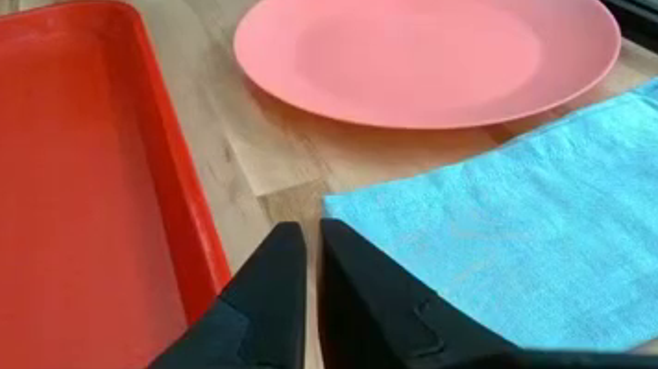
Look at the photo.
1. Less than 3 centimetres from the camera: is that where the spot at pixel (392, 323) is?
No
2. The spot at pixel (440, 39) vs the spot at pixel (555, 207), which is nearer the lens?
The spot at pixel (555, 207)
3. Who is nearer to the camera, the spot at pixel (84, 95) or the spot at pixel (178, 39)?
The spot at pixel (84, 95)
4. How far from the spot at pixel (392, 323) is the spot at pixel (178, 39)?
About 43.1 centimetres
5. What depth would a depth sensor at the camera report for the spot at pixel (581, 209)?
About 29.0 centimetres
